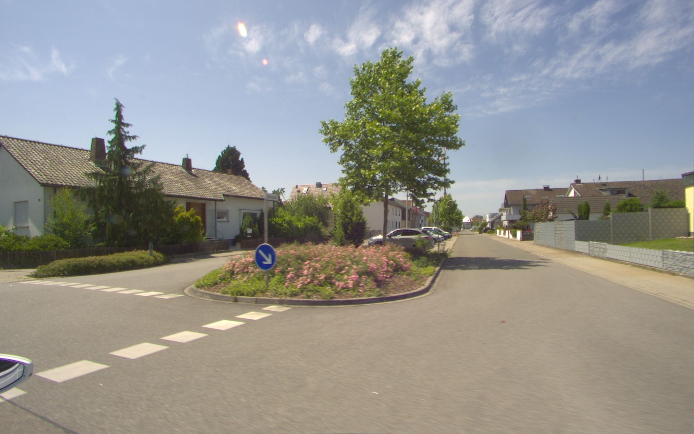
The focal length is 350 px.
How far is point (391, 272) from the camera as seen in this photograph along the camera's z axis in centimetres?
1128

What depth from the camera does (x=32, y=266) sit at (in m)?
15.4

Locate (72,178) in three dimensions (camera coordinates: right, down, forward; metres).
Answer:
(-15.08, -2.38, 19.47)

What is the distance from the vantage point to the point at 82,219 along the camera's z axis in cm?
1763

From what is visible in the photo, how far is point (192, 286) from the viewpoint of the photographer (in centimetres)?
1044

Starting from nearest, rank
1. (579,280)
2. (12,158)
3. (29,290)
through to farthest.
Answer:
1. (29,290)
2. (579,280)
3. (12,158)

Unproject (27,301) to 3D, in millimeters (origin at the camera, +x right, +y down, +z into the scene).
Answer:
(-7294, 1704, 8089)

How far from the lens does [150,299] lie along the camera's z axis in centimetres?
822

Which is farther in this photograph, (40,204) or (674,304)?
(40,204)

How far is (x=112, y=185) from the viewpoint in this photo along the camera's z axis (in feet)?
60.3

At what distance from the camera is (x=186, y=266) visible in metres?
16.5

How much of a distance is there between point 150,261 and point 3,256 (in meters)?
5.83

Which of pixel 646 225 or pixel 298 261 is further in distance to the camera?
pixel 646 225

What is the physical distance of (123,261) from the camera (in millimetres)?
14803

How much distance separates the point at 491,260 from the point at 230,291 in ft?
50.5

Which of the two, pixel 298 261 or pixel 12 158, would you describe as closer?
pixel 298 261

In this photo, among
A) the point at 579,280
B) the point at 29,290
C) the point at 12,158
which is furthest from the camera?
the point at 12,158

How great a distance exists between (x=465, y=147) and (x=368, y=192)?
16.5 ft

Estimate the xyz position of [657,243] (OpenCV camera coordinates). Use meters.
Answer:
(16.78, 1.04, 19.19)

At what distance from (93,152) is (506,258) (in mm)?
26425

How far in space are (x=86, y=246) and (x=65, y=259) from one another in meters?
4.48

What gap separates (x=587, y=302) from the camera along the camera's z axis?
25.4 feet

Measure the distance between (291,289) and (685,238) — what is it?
2330cm
